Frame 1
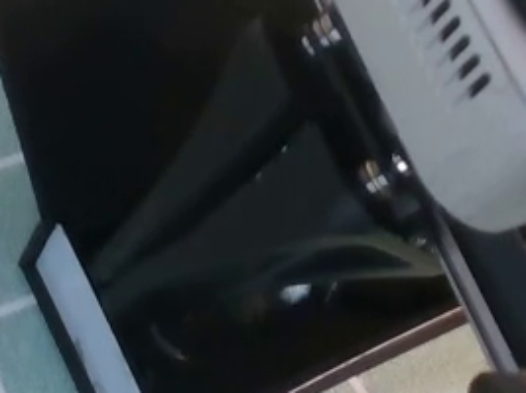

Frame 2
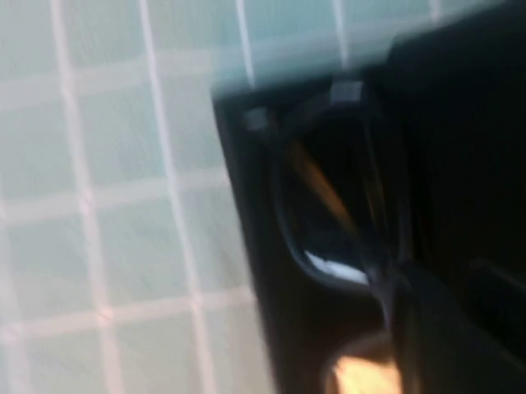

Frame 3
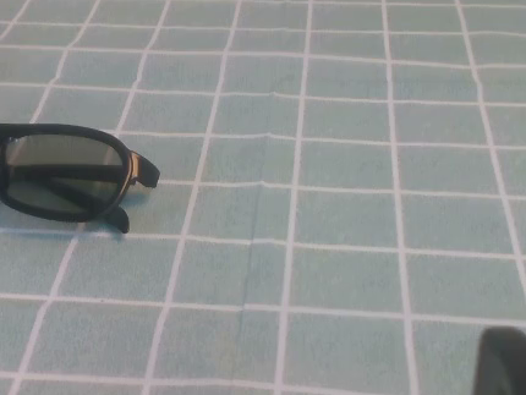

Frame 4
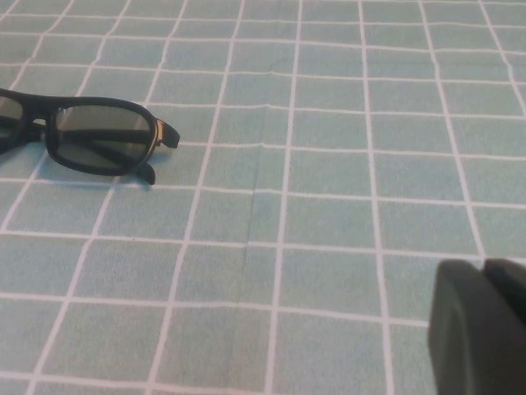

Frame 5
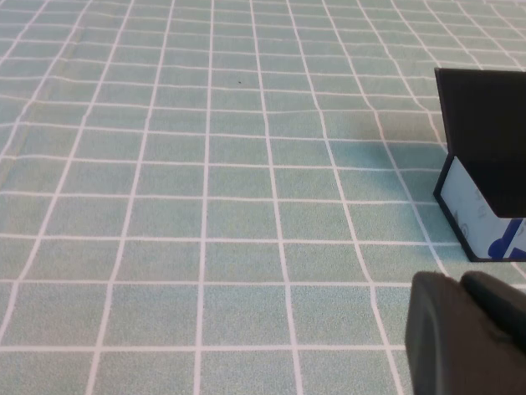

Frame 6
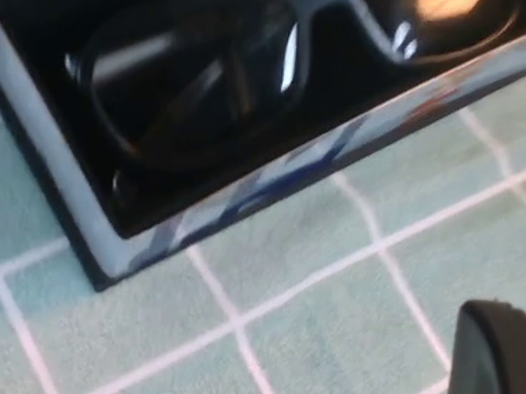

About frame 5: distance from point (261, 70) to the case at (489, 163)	25.4 centimeters
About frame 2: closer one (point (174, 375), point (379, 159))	Point (379, 159)
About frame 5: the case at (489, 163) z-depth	34.0 centimeters
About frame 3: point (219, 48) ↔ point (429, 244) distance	20.9 centimeters
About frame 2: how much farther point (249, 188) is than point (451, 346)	13.4 centimeters
